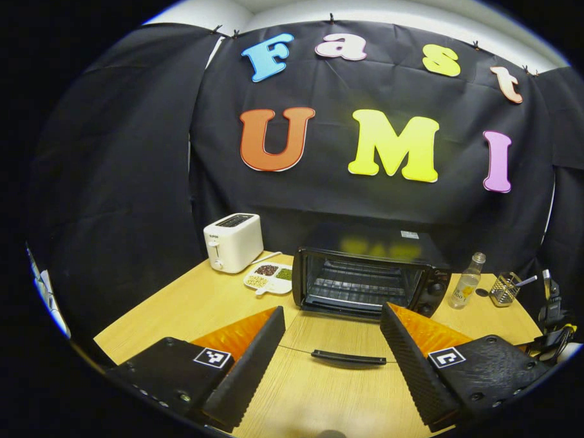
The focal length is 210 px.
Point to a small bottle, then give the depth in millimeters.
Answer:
(466, 282), 373 millimeters

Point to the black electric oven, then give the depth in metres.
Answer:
[357, 279], 0.543 metres

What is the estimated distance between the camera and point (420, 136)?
626 mm

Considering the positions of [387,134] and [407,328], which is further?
[387,134]

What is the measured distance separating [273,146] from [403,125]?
53.0cm

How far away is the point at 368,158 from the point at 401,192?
19.6 centimetres

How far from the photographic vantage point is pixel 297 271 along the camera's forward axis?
45.6 centimetres

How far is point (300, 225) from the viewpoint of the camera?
83.3 centimetres

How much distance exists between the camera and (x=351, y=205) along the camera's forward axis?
0.77 meters

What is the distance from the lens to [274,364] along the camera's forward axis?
12.58 inches

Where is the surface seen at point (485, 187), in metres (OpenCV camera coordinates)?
(0.759, -0.157, 0.543)

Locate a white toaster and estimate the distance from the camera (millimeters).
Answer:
[234, 242], 629 millimeters

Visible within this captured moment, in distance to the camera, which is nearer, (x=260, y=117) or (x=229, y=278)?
(x=229, y=278)

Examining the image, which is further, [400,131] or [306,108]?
[306,108]

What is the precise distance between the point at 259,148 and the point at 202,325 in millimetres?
743

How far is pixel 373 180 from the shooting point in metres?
0.73

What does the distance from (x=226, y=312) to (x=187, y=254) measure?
557 millimetres

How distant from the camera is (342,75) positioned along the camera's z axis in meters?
0.65

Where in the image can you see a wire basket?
[506, 288]

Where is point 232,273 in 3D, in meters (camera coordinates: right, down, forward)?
(-0.209, 0.206, 0.663)

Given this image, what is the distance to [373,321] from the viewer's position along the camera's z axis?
42.8 cm
